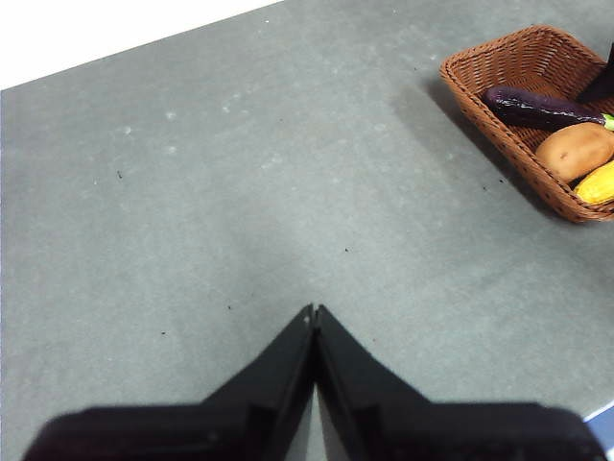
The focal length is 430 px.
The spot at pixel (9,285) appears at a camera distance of 504 mm.
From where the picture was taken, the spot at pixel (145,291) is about 488 mm away.
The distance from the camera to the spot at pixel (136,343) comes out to 456 mm.
